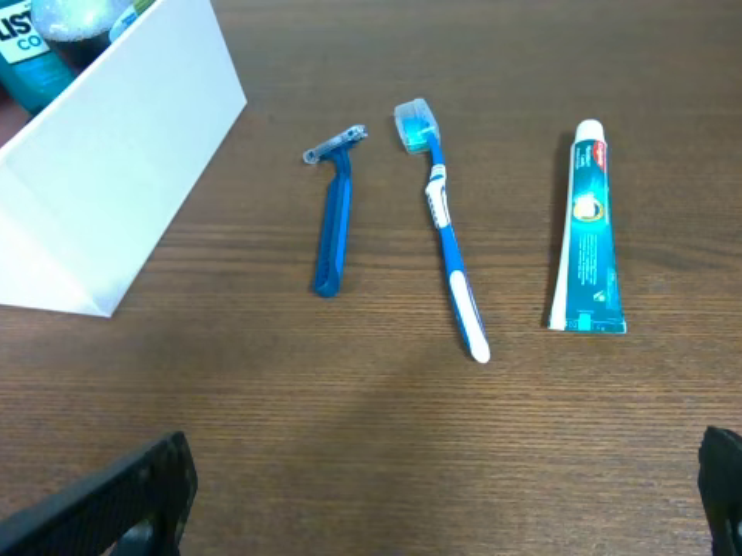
Nudge the toothpaste tube located at (585, 311) a little rightward in the picture: are the blue razor located at (334, 149) and the toothpaste tube located at (585, 311) then further apart or closer together?
Answer:
Further apart
If this photo were mirrored horizontally, which would appear on the left, the blue-and-white toothbrush located at (416, 124) or the toothpaste tube located at (585, 311)?
Answer:
The toothpaste tube
If you slide a card upward over the picture from the bottom, which of the blue razor located at (334, 149) or the toothpaste tube located at (585, 311) disappears later?
Answer:
The blue razor
